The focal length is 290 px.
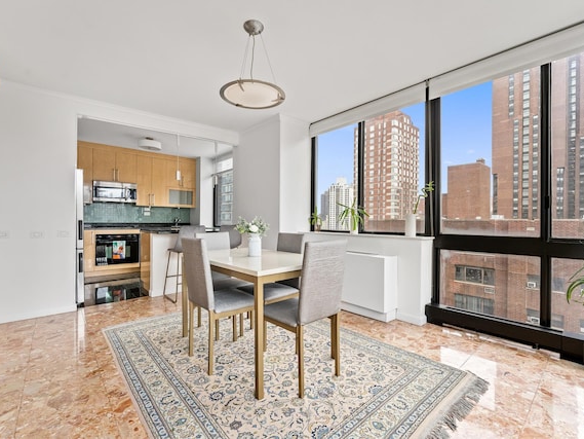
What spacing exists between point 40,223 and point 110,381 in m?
2.30

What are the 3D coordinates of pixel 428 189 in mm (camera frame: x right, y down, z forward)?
(1444, -315, 3137)

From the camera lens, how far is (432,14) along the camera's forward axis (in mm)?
2114

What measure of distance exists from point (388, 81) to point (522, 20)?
1164mm

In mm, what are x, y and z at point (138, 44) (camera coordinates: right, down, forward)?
(-1283, -1453, 2416)

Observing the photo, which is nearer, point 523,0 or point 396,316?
point 523,0

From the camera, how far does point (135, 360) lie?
7.19 feet

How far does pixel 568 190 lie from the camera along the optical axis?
7.84 feet

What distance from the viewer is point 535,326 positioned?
8.17ft

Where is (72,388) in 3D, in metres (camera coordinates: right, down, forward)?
(-1.39, 1.06, 1.83)

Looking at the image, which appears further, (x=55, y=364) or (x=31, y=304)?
(x=31, y=304)

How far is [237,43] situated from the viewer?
2.43 metres

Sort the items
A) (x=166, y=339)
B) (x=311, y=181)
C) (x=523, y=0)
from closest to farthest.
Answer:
(x=523, y=0) < (x=166, y=339) < (x=311, y=181)

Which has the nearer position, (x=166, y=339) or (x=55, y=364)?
(x=55, y=364)

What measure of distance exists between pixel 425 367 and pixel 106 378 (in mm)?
2216

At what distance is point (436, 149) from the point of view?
315cm

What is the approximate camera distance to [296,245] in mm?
2880

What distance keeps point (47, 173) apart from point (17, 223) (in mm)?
614

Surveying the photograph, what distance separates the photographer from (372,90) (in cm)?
339

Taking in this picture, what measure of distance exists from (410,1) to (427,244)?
2.12 meters

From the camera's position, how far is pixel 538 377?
200cm

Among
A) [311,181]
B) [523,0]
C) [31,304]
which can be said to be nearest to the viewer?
[523,0]

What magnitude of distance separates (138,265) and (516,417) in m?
5.89
